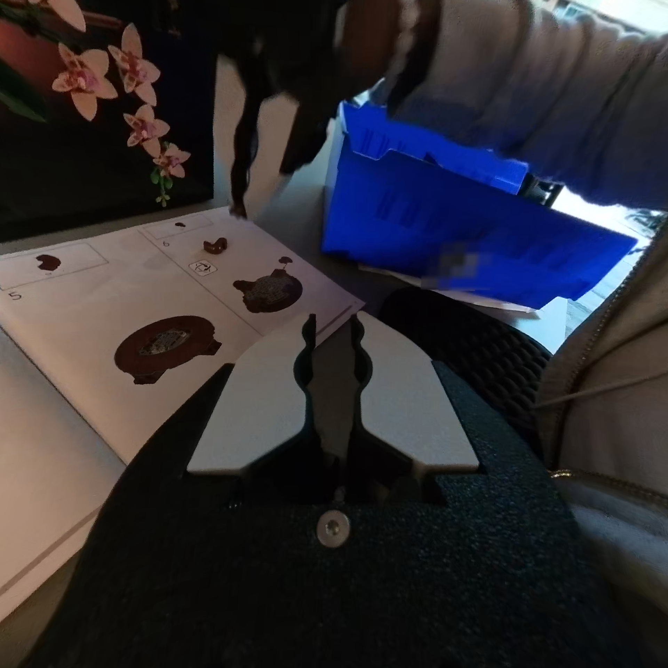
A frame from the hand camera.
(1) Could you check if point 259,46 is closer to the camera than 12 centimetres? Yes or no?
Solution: no
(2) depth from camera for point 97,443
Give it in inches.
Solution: 5.1
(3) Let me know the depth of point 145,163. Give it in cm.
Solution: 21.5
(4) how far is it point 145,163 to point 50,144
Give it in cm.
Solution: 5.6
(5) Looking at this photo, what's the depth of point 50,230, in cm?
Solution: 19.6
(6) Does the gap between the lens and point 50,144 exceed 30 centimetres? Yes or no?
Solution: no
